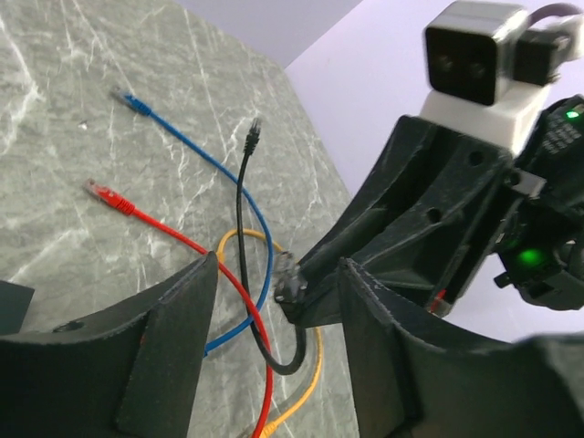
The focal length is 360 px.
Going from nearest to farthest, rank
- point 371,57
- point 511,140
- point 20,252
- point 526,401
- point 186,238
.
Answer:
point 526,401 → point 511,140 → point 20,252 → point 186,238 → point 371,57

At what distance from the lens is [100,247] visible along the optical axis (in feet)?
0.913

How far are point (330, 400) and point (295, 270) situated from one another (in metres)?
0.322

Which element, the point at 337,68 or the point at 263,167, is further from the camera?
the point at 337,68

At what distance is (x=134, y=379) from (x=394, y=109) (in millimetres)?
812

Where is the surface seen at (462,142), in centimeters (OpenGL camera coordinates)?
(8.3, 3.8, -17.2)

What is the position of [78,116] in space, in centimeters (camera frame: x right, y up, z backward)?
(-19.3, 9.6, -32.2)

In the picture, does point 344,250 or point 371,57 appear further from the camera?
point 371,57

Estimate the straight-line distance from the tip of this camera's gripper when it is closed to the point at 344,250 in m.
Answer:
0.043

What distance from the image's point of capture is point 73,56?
0.352 meters

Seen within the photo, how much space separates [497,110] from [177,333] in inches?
7.13

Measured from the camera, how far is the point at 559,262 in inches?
9.64

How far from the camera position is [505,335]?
72.3 cm

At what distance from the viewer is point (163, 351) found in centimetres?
8.9

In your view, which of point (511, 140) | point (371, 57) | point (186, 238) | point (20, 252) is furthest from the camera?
point (371, 57)

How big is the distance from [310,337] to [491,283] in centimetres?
48.4

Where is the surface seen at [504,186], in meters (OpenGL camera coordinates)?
(0.104, 0.017, -0.172)

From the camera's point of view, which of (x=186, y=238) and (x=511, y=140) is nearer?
(x=511, y=140)

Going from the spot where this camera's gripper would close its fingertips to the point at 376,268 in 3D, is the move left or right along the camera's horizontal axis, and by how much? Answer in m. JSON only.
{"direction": "right", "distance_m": 0.046}

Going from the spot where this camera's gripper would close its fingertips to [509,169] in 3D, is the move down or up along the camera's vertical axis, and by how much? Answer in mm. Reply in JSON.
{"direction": "up", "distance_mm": 42}

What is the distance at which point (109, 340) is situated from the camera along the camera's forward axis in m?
0.064

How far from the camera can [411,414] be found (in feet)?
0.212

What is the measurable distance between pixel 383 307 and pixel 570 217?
8.94 inches

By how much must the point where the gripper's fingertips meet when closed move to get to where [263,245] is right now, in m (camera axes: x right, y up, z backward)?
(-0.029, -0.012, -0.306)

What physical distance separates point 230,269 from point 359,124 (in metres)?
0.572

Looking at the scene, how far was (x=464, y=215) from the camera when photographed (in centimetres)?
17.5

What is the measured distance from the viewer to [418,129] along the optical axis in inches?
7.37
